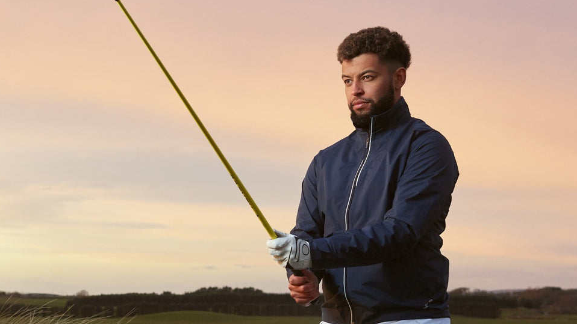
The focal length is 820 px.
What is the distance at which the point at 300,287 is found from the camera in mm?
3765

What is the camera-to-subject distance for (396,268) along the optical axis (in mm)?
3584

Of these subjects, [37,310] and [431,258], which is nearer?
[431,258]

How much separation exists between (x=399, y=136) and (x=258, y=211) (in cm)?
81

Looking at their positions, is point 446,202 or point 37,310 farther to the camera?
point 37,310

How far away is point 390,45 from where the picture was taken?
3.82m

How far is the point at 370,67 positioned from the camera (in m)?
3.84

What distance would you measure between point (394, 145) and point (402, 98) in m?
0.29

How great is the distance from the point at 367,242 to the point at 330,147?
1.02m

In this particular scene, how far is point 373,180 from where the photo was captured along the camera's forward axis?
3755 millimetres

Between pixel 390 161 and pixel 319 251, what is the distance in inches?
26.3

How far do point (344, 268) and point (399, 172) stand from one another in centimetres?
50

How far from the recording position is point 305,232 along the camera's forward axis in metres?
4.06

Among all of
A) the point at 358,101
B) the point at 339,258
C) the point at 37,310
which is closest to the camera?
the point at 339,258

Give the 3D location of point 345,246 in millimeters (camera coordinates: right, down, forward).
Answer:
(224, 333, 3254)

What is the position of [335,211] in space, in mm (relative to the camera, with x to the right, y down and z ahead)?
(221, 235, 3875)

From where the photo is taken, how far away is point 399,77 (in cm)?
395

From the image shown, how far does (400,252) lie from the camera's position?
3.40 m

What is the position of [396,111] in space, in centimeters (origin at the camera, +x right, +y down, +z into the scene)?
(50, -24, 389)

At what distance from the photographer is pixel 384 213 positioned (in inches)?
144

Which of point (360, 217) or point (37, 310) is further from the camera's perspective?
point (37, 310)

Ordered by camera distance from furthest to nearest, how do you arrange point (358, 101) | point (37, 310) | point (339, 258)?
point (37, 310), point (358, 101), point (339, 258)

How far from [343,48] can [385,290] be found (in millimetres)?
1160
